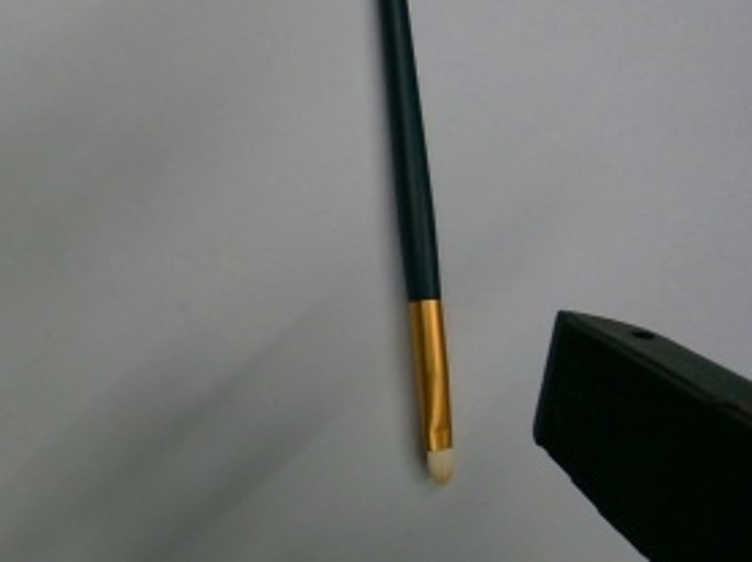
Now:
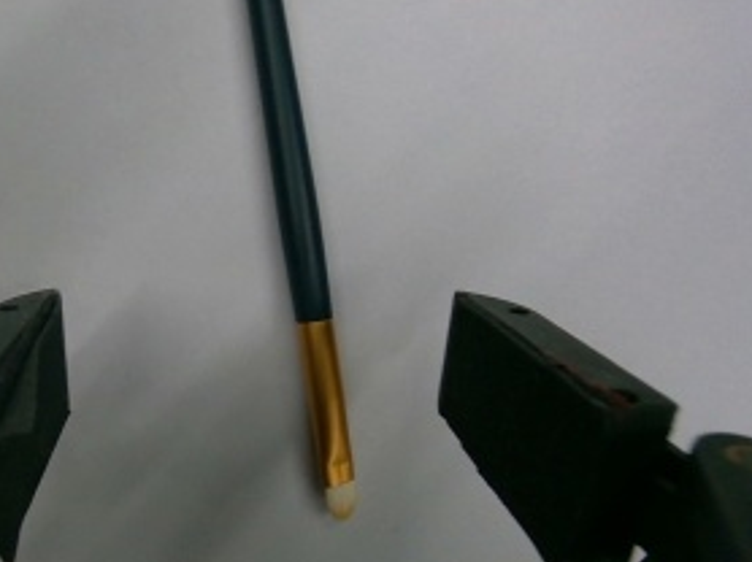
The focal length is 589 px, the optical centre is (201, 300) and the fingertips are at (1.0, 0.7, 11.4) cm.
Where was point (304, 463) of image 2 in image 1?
[407, 426]
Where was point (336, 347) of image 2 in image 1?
[444, 324]
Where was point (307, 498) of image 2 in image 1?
[408, 461]
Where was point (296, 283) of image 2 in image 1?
[410, 266]
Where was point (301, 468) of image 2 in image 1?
[405, 432]
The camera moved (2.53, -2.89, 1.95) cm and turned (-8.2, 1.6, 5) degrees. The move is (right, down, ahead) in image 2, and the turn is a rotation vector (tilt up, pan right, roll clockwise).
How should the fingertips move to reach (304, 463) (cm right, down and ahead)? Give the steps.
In image 1: (407, 426)
Lens distortion: small
Without the rotation = (407, 426) rotated by (8.2, -1.6, -5) degrees = (392, 322)
Disparity in y = 322 - 463 = -141 px
Pixels from centre = 322 - 300 = 22 px
Depth = (focal length * move down - pixels from centre * move ahead) / disparity = (589 * (-2.89) - 22 * 1.95) / (-141) = (-1702.21 - 42.9) / (-141) = -1745.11 / (-141) = 12.4 cm
Right of the camera = (x - centre x) * depth / focal length = (304 - 201) * 12.4 / 589 = 2.2 cm
Down from the camera = (y - centre y) * depth / focal length = (463 - 300) * 12.4 / 589 = 3.4 cm
From the fingertips = (right, down, depth) - fingertips = (2.2, 3.4, 12.4) - (1.0, 0.7, 11.4) = (1.2, 2.7, 1.0) cm
Between the fingers? no
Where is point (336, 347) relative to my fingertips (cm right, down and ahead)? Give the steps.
In image 1: (444, 324)
Lens distortion: small
Without the rotation = (444, 324) rotated by (8.2, -1.6, -5) degrees = (424, 219)
Disparity in y = 219 - 347 = -128 px
Pixels from centre = 219 - 300 = -81 px
Depth = (focal length * move down - pixels from centre * move ahead) / disparity = (589 * (-2.89) - (-81) * 1.95) / (-128) = (-1702.21 - (-157.95)) / (-128) = -1544.26 / (-128) = 12.1 cm
Right of the camera = (x - centre x) * depth / focal length = (336 - 201) * 12.1 / 589 = 2.8 cm
Down from the camera = (y - centre y) * depth / focal length = (347 - 300) * 12.1 / 589 = 1.0 cm
From the fingertips = (right, down, depth) - fingertips = (2.8, 1.0, 12.1) - (1.0, 0.7, 11.4) = (1.8, 0.3, 0.7) cm
Between the fingers? maybe
